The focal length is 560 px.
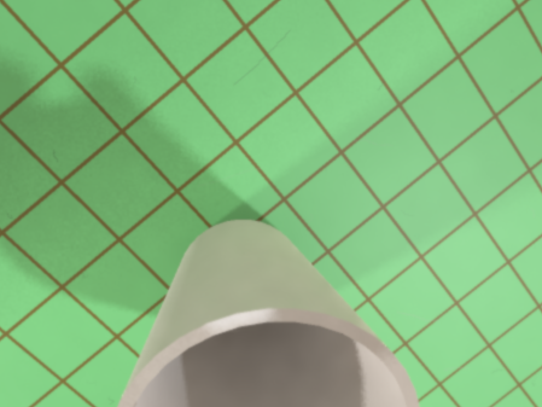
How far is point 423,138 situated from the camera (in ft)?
0.723

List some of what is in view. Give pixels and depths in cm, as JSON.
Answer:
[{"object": "cup", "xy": [263, 396], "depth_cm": 18.9}]

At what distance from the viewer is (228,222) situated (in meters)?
0.216

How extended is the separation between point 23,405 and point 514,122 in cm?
22.8

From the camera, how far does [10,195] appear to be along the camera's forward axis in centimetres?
20.9

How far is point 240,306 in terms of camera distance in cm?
11.9

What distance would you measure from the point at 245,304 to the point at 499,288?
163mm

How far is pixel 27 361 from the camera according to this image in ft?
0.737

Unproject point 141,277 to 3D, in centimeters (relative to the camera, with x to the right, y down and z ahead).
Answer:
(-5.0, 2.9, 22.1)

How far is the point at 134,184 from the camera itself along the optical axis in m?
0.212

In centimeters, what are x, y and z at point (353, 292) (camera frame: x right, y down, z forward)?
(3.5, 3.8, 23.3)

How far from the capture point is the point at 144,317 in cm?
22.6

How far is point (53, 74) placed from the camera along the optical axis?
0.201 m
